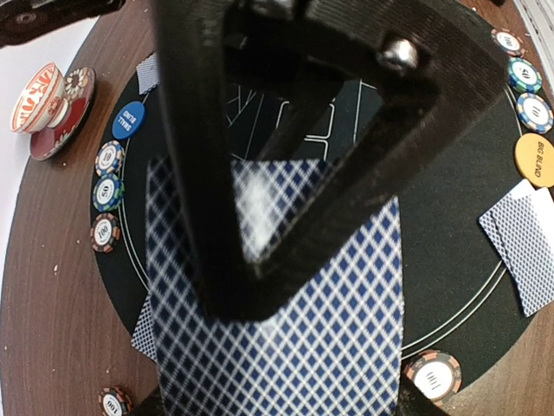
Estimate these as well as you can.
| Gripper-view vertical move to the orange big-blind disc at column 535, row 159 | up |
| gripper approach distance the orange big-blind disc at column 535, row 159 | 0.118 m |
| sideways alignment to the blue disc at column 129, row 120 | left: 0.177 m |
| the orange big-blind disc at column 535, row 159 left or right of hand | right |
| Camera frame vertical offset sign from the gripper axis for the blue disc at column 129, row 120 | up |
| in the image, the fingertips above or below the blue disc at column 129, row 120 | below |
